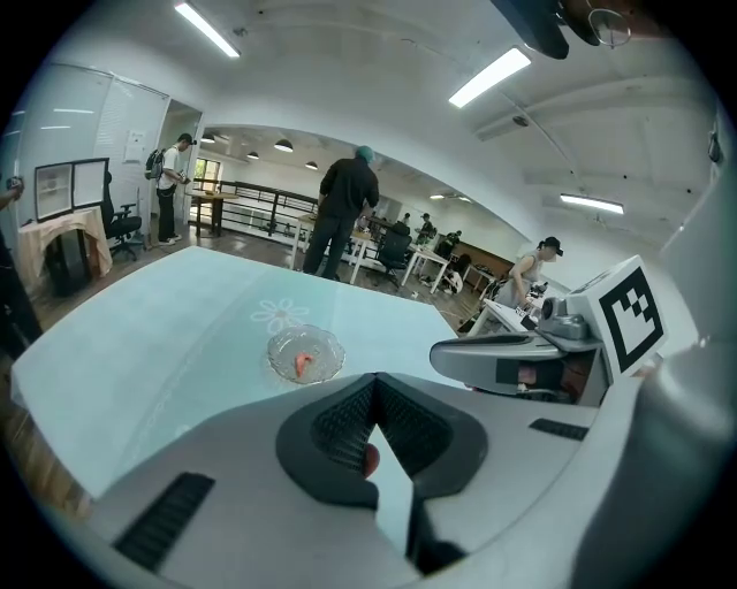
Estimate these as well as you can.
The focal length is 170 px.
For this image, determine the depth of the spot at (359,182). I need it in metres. About 1.56 m.
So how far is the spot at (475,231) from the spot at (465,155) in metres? I get 2.98 m.
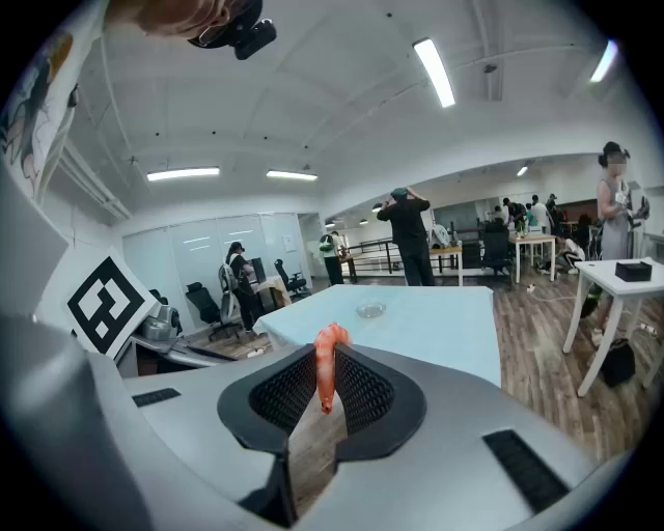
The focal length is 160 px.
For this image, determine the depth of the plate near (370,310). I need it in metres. About 0.79 m.
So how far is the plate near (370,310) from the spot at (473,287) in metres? I get 0.61 m.
